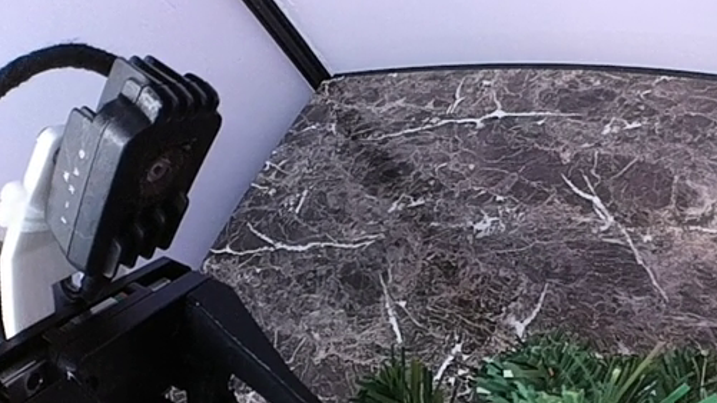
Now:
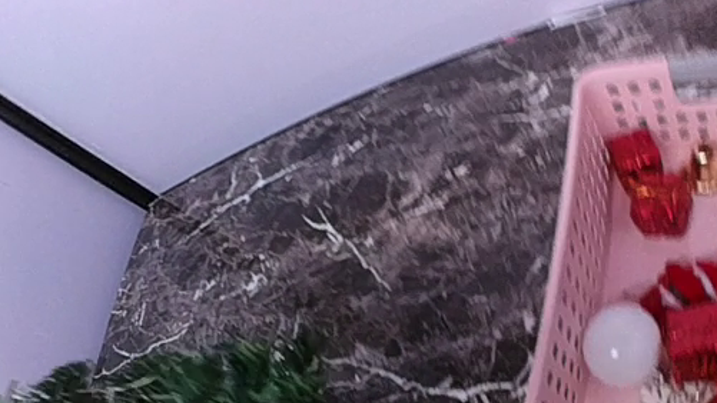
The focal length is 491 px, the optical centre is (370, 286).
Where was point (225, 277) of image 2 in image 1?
[440, 202]
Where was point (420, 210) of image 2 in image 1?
[707, 229]
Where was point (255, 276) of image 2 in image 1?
[488, 216]
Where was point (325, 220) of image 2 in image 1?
[592, 192]
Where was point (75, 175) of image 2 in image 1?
[250, 22]
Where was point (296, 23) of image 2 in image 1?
out of view
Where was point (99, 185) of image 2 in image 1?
[272, 41]
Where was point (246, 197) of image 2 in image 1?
[478, 122]
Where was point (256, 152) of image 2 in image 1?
[493, 76]
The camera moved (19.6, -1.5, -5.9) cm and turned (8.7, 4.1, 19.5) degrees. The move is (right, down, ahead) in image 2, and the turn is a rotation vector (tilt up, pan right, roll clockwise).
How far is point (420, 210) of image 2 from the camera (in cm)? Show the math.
Same point in image 1: (707, 229)
Lens distortion: too large to triangulate
Depth by eye ≈ 43.9 cm
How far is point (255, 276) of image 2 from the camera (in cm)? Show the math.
Same point in image 1: (488, 216)
Lens distortion: small
Without the rotation = (488, 216) rotated by (-8.7, -4.1, -19.5) degrees = (434, 262)
Disparity in x = 434 - 255 = 179 px
Pixels from centre = 434 - 370 = 64 px
Depth = (focal length * move right - pixels from centre * move ahead) / disparity = (491 * 19.6 - 64 * (-5.9)) / 179 = (9623.6 - (-377.6)) / 179 = 10001.2 / 179 = 55.9 cm
